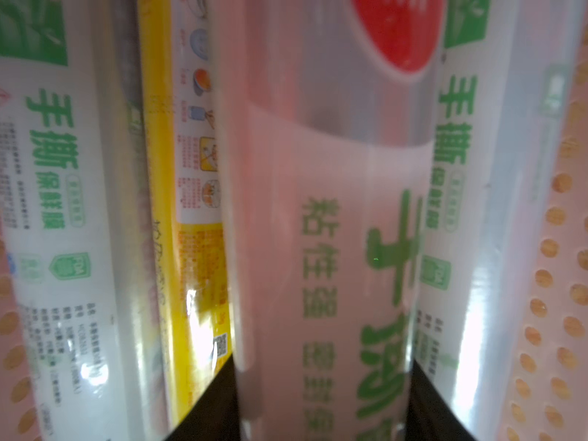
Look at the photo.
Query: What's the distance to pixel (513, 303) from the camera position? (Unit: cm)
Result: 8.1 cm
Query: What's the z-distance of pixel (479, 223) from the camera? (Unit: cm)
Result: 7.3 cm
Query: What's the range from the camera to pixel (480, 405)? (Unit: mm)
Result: 88 mm
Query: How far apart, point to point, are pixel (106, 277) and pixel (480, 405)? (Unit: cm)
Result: 15.1 cm
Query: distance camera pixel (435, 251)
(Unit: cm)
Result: 7.9 cm
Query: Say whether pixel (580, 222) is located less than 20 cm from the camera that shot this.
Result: yes
